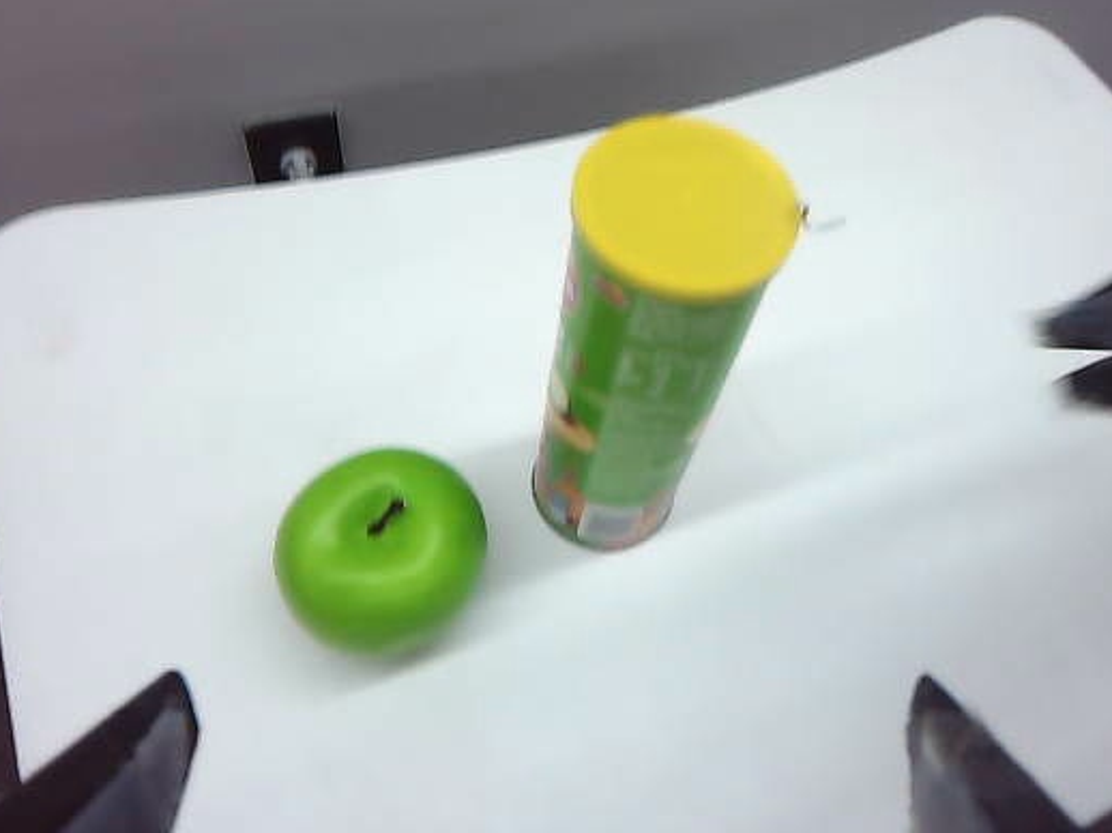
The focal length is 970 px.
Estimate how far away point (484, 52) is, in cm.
99.8
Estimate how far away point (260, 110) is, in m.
0.944
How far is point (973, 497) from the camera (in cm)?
49.2
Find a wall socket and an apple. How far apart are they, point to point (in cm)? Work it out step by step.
Wall socket: at (295, 147), depth ≈ 99.5 cm
Apple: at (378, 548), depth ≈ 36.4 cm
Gap across the image ≈ 36.5 cm
Depth gap = 99.5 − 36.4 = 63.1 cm
Distance = √(gap across the image² + depth gap²) = √(36.5² + 63.1²) = 72.9 cm
